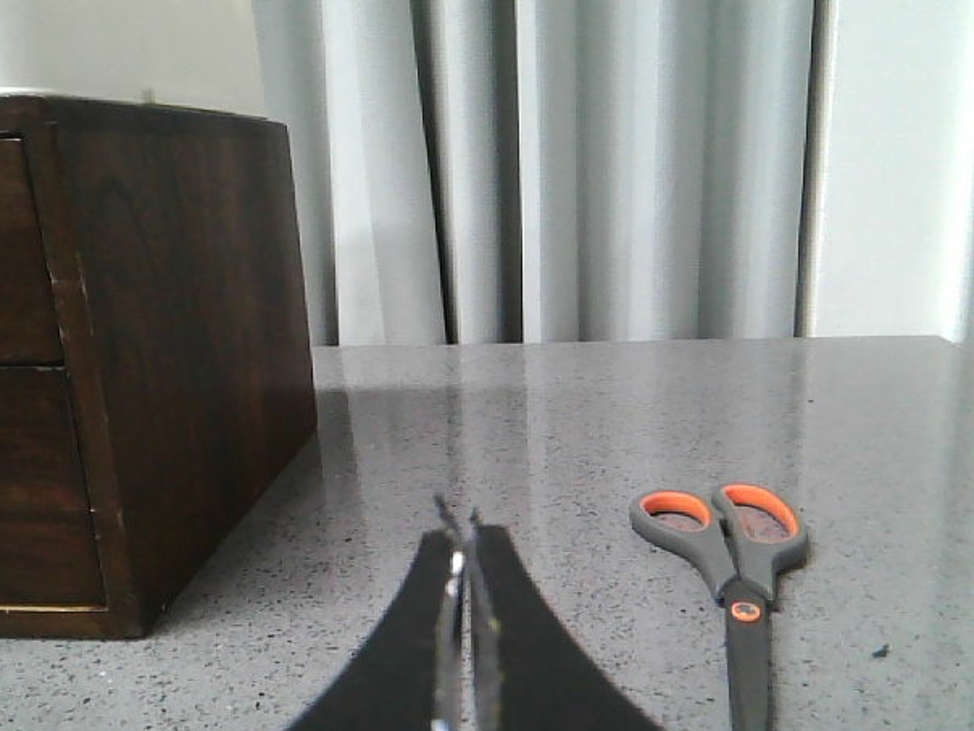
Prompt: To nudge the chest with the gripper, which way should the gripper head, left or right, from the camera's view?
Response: Left

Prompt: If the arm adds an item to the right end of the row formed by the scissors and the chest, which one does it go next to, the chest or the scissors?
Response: The scissors

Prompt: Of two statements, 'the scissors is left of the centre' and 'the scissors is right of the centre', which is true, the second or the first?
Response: The second

